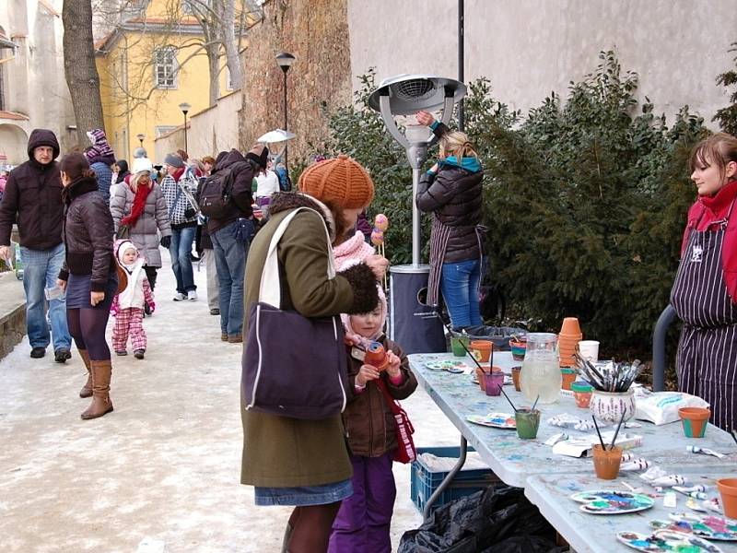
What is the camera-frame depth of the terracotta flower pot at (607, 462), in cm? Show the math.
Opposite edges: (608, 445), (608, 480)
Actual size parallel to the image plane ≈ 9.0 cm
Size in pixels = 480 - 445 = 35 px
Focal length ≈ 890 px
Depth = focal length · actual size / size in pixels = 890 · 9.0 / 35 = 228.9 cm
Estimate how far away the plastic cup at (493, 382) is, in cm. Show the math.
Opposite edges: (494, 371), (494, 396)
Actual size parallel to the image plane ≈ 8.9 cm
Size in pixels = 396 - 371 = 25 px
Depth = focal length · actual size / size in pixels = 890 · 8.9 / 25 = 316.8 cm
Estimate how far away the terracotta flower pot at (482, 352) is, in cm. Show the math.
Opposite edges: (469, 350), (493, 350)
Actual size parallel to the image plane ≈ 9.6 cm
Size in pixels = 493 - 469 = 24 px
Depth = focal length · actual size / size in pixels = 890 · 9.6 / 24 = 356.0 cm
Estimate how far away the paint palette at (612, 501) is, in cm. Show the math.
Opposite edges: (572, 500), (653, 500)
Actual size parallel to the image plane ≈ 19.5 cm
Size in pixels = 653 - 572 = 81 px
Depth = focal length · actual size / size in pixels = 890 · 19.5 / 81 = 214.3 cm
